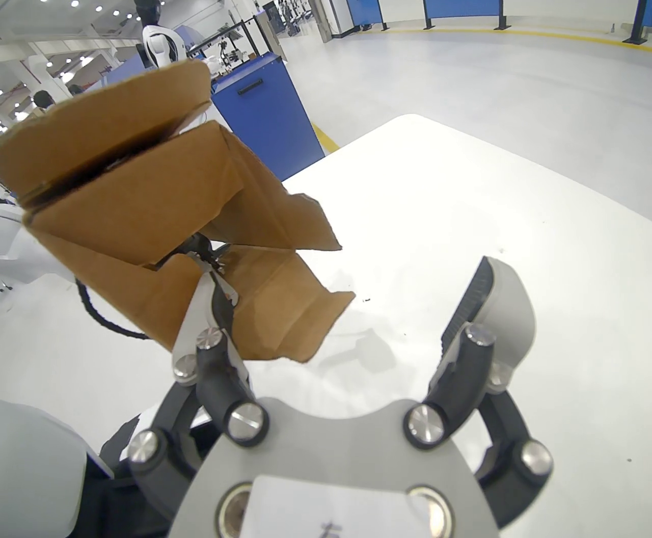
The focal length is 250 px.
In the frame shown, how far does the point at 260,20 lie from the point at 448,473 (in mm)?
5953

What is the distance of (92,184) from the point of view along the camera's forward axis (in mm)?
78

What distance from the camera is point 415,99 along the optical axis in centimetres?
221.4

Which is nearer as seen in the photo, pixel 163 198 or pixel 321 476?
pixel 321 476

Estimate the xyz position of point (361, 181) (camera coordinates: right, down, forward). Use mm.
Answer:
(74, -178, 569)

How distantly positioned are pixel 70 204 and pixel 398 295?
353mm

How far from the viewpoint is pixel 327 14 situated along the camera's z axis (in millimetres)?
4630

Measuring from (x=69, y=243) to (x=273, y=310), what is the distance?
0.303ft

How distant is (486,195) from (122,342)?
2.238 m

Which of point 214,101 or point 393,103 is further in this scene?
point 393,103

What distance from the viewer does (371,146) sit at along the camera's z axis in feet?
2.121

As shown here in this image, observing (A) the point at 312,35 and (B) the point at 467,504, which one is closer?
(B) the point at 467,504

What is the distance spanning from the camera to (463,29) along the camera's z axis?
2.991 m

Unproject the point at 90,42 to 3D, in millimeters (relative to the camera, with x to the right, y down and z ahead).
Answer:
(-4469, -4003, 3902)

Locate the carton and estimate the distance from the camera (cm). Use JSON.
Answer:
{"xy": [152, 214], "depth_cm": 9.7}

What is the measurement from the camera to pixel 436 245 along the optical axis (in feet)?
1.290

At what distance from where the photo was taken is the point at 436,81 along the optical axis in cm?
229.2

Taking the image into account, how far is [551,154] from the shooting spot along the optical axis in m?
1.266
